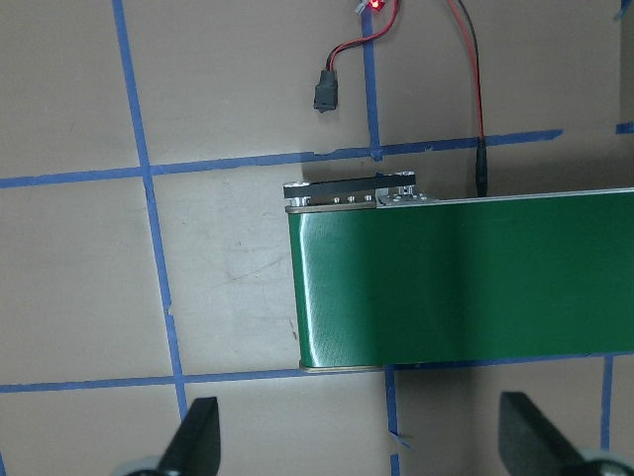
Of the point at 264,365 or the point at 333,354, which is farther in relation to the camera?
the point at 264,365

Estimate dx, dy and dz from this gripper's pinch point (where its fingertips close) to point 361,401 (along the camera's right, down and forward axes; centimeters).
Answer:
(3.5, 12.7, 36.6)

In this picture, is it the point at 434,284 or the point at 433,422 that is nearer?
the point at 434,284

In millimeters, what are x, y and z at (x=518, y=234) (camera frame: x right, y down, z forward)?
(175, -5, 405)

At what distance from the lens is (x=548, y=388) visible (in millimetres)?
513

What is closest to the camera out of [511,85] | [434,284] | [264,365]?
[434,284]

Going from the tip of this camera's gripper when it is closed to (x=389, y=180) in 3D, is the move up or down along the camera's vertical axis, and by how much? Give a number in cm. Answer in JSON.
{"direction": "up", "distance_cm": 11.2}

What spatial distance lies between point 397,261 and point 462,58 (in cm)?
20.9

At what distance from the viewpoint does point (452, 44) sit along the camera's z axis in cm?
44.1

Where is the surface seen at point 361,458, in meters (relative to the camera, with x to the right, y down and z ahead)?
(0.049, 0.258, 0.542)

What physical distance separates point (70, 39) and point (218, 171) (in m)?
0.191

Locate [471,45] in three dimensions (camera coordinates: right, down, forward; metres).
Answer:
(0.145, -0.187, 0.441)

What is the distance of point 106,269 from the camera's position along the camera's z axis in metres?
0.504

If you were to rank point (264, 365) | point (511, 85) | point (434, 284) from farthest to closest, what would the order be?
point (264, 365) > point (511, 85) > point (434, 284)

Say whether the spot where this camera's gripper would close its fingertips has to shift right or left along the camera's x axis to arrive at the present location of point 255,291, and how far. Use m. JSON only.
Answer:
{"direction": "left", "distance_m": 0.083}

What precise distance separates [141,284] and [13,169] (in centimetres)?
17.8

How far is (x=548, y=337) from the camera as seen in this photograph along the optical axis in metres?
0.423

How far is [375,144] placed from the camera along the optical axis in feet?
1.523

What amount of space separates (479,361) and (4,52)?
59.2 cm

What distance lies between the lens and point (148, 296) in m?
0.509

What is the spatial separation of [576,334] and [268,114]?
35.9 cm

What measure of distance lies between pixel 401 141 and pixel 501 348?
0.221 meters

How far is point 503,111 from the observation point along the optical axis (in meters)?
0.453

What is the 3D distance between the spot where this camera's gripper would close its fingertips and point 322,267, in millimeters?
259

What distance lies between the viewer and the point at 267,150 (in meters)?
0.470

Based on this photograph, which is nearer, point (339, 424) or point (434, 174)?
point (434, 174)

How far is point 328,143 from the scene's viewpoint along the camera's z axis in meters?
0.466
